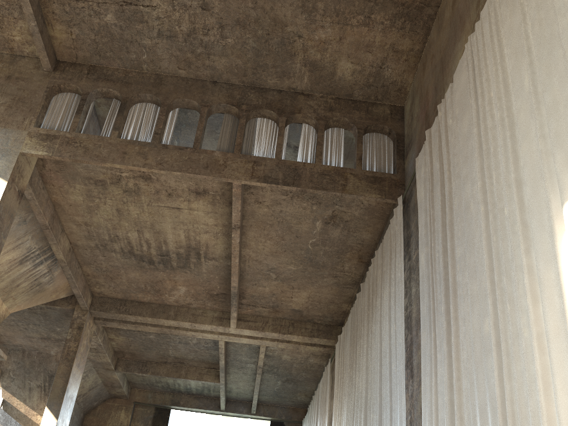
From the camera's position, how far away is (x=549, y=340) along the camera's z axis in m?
4.78

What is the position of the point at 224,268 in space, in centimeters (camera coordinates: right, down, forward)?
(-169, 156, 1590)

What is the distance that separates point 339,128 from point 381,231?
2.62 m

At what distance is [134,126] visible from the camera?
1294 cm

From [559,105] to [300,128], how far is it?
12.1m

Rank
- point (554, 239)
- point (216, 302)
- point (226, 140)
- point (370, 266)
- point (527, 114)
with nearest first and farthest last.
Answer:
point (554, 239) < point (527, 114) < point (226, 140) < point (370, 266) < point (216, 302)

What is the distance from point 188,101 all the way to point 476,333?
891 centimetres

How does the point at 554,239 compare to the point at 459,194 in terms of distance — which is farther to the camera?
the point at 459,194

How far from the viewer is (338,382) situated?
53.0 feet

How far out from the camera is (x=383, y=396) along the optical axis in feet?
34.5

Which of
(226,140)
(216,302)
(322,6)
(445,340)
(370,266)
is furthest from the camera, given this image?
(216,302)

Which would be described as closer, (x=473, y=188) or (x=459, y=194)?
(x=473, y=188)

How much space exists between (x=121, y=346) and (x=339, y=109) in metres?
13.2

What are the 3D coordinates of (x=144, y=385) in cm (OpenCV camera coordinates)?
(-637, 780, 2480)

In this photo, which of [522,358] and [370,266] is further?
[370,266]

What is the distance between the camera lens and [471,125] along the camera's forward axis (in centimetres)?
796

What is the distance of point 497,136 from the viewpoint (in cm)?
706

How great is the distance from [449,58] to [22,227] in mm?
10671

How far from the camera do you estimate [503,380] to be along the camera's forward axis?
5.47 m

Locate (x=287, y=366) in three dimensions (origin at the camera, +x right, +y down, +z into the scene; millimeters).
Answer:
(129, 5921, 21366)

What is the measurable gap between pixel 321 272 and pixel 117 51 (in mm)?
7402

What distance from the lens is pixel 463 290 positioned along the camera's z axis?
7.14m

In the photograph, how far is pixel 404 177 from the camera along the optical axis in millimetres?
12361
